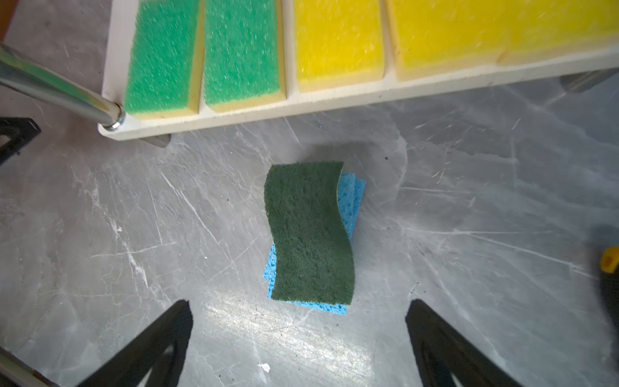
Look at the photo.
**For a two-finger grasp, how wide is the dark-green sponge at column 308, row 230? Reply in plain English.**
Around 6.3 cm, I'd say.

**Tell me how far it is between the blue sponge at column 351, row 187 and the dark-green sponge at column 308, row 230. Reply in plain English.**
Just about 5.7 cm.

